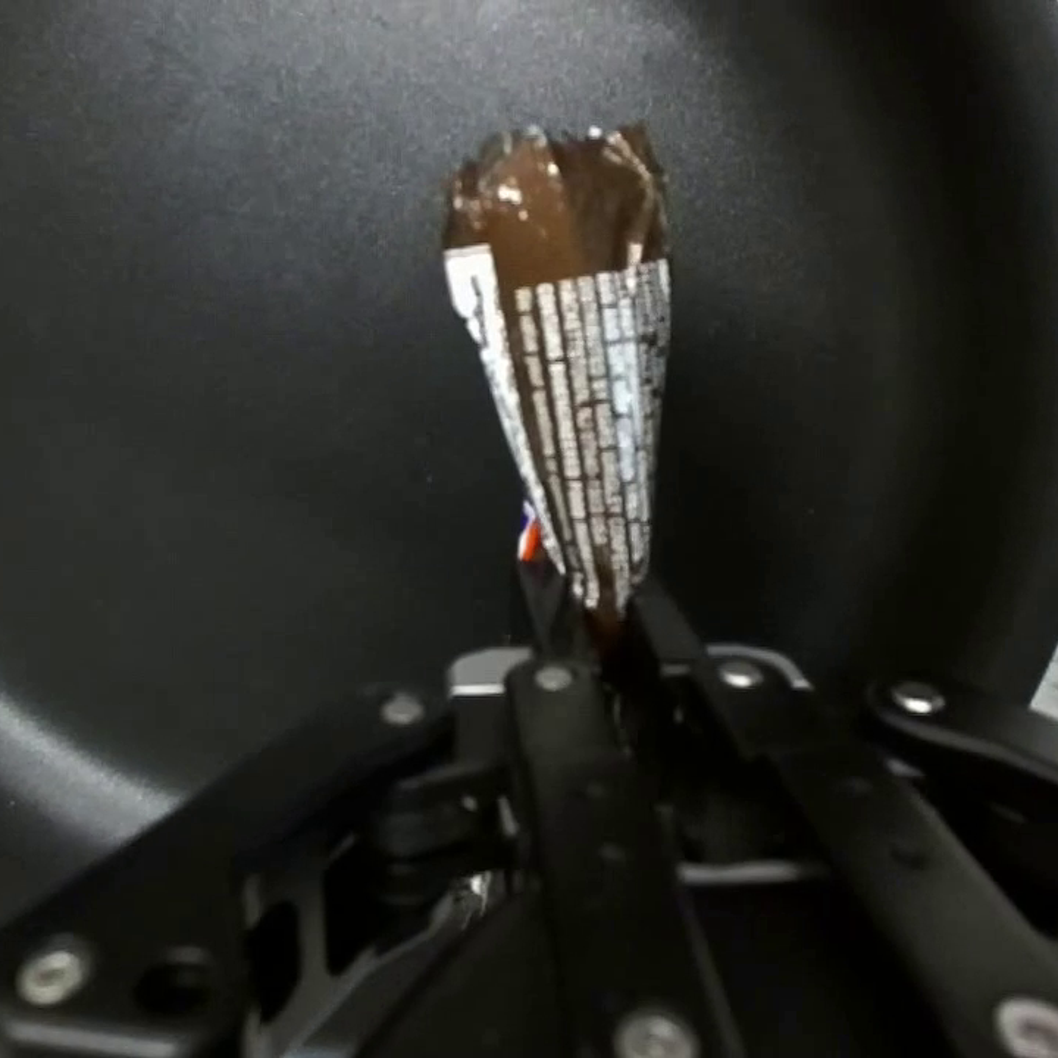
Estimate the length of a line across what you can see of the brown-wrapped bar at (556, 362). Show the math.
Real size ≈ 5.7 cm
Edge pixels: (556, 138), (556, 569)
Apparent size = 569 − 138 = 431 px
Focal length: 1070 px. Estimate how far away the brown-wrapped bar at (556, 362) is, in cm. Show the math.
Depth = focal length × real size ÷ apparent size = 1070 × 5.7 ÷ 431 = 14.2 cm
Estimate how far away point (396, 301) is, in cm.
22.2
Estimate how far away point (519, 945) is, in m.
0.08
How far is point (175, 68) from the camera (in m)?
0.21
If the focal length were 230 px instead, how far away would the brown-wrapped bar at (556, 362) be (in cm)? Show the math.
Depth = focal length × real size ÷ apparent size = 230 × 5.7 ÷ 431 = 3.0 cm
